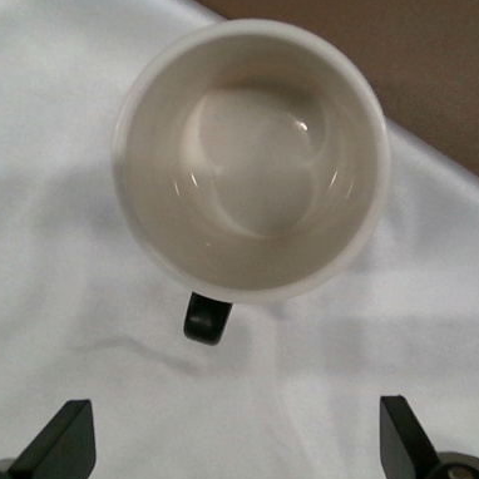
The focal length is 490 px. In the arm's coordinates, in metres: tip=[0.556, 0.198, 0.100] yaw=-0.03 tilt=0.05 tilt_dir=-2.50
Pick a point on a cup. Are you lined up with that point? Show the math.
Cup: at (251, 151)
Where the gripper would land: (254, 314)
Gap right in the image ≈ 0.000 m
Gap up in the image ≈ 0.085 m
Image right, in the arm's axes = (cos(yaw), sin(yaw)) = (cos(-0.03), sin(-0.03)) = (1.000, -0.030)
Image up, in the arm's axes = (-sin(yaw), cos(yaw)) = (0.030, 1.000)
Move = gap right × image right + gap up × image up = 0.000 × (1.000, -0.030) + 0.085 × (0.030, 1.000) = (0.003, 0.085) m
Target = tip + move = (0.556, 0.198) + (0.003, 0.085) = (0.559, 0.283) m
Distance to move = √(0.003² + 0.085²) = 0.085 m
Lined up (within 0.02 m)? 0.085 ≥ 0.02, so no
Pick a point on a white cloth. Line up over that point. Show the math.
White cloth: at (18, 301)
Where the gripper would land: (254, 314)
Gap right in the image ≈ -0.128 m
Gap up in the image ≈ 0.007 m
Image right, in the arm's axes = (cos(yaw), sin(yaw)) = (cos(-0.03), sin(-0.03)) = (1.000, -0.030)
Image up, in the arm's axes = (-sin(yaw), cos(yaw)) = (0.030, 1.000)
Move = gap right × image right + gap up × image up = -0.128 × (1.000, -0.030) + 0.007 × (0.030, 1.000) = (-0.128, 0.011) m
Target = tip + move = (0.556, 0.198) + (-0.128, 0.011) = (0.428, 0.209) m
Distance to move = √((-0.128)² + 0.011²) = 0.128 m
Lined up before the move (within 0.02 m)? 0.128 ≥ 0.02, so no
